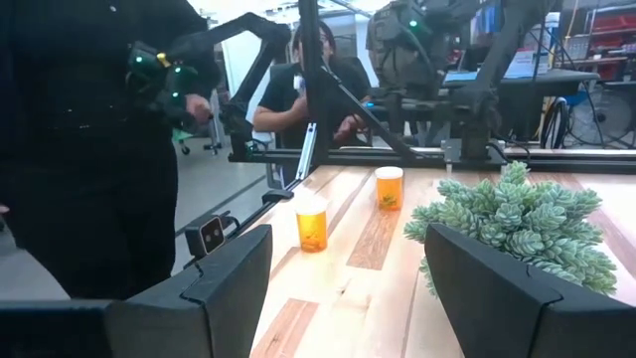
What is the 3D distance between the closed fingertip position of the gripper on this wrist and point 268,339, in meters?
0.26

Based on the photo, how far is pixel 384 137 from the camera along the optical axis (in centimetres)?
76.8

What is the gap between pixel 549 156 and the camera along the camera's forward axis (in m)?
0.70

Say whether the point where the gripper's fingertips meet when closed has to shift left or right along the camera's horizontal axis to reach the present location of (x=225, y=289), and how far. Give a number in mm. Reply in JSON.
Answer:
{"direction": "left", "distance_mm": 30}

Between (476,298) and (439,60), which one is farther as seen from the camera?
(439,60)

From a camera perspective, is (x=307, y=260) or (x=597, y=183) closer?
(x=307, y=260)

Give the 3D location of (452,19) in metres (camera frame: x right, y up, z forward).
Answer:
(0.227, 0.274, 0.541)

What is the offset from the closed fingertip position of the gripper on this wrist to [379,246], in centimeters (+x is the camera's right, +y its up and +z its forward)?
(7.5, -7.3, 34.5)

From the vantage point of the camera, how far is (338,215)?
55.6cm

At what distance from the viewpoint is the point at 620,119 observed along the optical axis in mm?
3412

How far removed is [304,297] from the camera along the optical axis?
0.37 meters

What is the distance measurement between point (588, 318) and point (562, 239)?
227 millimetres

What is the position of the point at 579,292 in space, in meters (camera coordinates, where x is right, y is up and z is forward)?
(0.050, -0.021, 0.061)

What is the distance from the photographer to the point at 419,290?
0.36 meters

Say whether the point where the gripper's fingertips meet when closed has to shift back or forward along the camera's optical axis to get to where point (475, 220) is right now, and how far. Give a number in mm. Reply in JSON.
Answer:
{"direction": "forward", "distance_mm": 143}

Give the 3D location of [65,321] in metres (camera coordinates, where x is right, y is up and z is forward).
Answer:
(-0.028, -0.016, 0.035)

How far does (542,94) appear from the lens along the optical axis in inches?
41.04

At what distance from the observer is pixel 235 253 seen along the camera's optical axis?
0.08 metres

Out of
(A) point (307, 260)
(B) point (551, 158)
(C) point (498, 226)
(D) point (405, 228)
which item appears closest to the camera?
(C) point (498, 226)

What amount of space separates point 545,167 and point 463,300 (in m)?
0.73

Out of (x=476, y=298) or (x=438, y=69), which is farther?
(x=438, y=69)

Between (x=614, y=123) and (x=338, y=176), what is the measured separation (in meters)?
4.16

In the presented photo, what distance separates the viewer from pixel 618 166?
2.042ft

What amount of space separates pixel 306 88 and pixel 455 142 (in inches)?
14.97

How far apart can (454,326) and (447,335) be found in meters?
0.25

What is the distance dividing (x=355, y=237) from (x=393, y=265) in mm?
86

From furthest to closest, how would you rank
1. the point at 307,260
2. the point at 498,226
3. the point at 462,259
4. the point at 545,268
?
1. the point at 307,260
2. the point at 498,226
3. the point at 545,268
4. the point at 462,259
